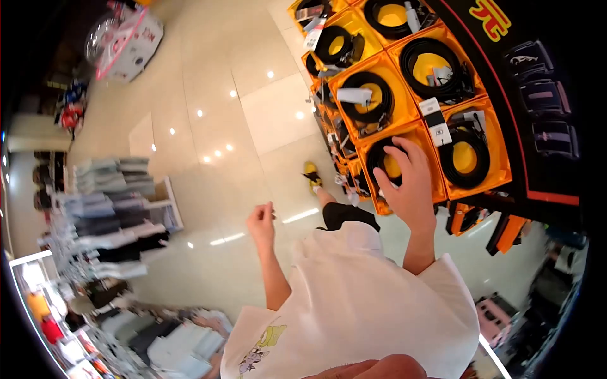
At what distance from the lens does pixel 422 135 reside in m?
0.294

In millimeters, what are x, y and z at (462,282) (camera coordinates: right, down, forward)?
(287, 163, 221)

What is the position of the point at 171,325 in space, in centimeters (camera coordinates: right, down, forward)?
(-135.6, 144.4, 135.0)

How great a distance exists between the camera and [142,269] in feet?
2.931

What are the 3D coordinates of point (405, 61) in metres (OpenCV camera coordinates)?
(0.194, -0.234, 0.259)

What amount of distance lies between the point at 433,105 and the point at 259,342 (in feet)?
1.607

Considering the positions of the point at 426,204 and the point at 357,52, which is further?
the point at 357,52

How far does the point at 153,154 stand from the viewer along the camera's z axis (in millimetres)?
1928

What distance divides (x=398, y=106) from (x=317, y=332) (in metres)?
0.421

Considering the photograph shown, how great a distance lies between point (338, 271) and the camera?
0.359 m

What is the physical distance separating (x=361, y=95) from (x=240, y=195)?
147.4 centimetres

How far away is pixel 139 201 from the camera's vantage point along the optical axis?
4.096ft

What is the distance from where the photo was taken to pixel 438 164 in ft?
0.894

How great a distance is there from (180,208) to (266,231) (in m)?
1.811

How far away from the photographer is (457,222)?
55.5cm

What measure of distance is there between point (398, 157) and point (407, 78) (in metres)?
0.156

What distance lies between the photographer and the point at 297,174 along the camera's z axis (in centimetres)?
151.3

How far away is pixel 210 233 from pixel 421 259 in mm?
1872

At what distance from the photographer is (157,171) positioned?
1.912 metres
